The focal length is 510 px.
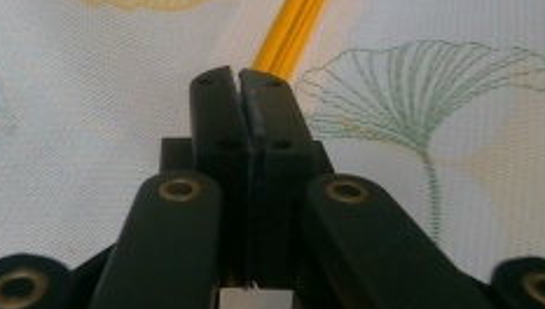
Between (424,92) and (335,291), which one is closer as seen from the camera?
(335,291)

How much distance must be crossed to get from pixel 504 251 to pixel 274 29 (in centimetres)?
7.2

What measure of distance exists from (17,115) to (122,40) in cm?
3.0

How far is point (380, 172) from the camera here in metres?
0.119

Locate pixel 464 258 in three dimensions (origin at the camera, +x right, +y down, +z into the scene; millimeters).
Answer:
(40, 22, 116)

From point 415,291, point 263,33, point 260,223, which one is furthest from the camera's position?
point 263,33

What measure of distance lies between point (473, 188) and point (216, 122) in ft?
0.225

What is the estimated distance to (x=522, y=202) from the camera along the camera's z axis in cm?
12.2

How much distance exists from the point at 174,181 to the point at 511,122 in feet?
0.301

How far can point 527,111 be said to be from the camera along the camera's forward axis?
13.0cm

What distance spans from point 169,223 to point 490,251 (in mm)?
82

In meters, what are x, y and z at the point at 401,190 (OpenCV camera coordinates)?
(0.028, 0.008, 0.118)

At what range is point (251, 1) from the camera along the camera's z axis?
12.7cm

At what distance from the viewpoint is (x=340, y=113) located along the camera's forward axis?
121 mm

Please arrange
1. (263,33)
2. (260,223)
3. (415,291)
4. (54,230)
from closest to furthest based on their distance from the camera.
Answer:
(415,291) < (260,223) < (54,230) < (263,33)

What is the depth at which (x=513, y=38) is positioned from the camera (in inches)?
5.34

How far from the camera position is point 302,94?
0.398 ft

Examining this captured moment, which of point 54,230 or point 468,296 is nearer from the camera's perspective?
point 468,296

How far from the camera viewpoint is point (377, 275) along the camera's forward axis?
56 mm

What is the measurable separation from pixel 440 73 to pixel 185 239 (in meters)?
0.091

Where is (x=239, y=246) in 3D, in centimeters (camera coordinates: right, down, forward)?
(-0.5, 1.4, 7.9)

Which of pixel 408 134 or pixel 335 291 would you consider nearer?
pixel 335 291

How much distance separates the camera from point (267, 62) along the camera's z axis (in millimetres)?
122
